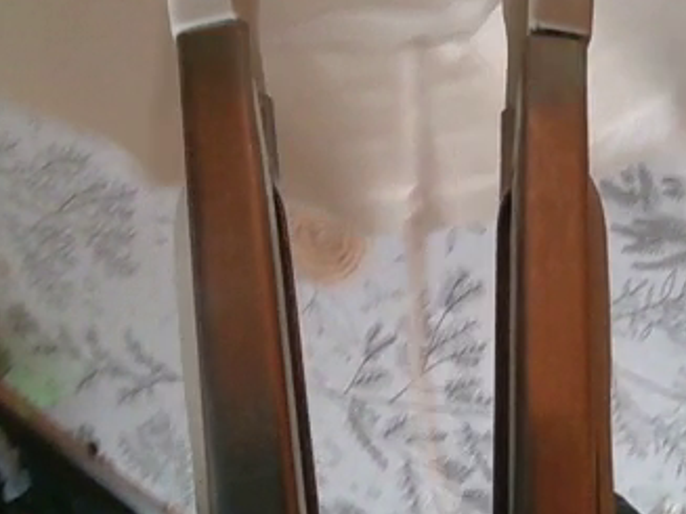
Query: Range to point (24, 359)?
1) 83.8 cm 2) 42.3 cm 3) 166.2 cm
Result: 2) 42.3 cm
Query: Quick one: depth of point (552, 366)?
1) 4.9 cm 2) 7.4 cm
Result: 2) 7.4 cm
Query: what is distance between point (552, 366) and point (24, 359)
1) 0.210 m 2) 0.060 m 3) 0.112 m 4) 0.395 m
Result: 4) 0.395 m
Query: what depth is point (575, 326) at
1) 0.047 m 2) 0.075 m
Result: 2) 0.075 m
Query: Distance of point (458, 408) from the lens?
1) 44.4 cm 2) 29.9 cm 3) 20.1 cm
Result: 2) 29.9 cm
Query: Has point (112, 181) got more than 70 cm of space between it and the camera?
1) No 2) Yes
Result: 1) No
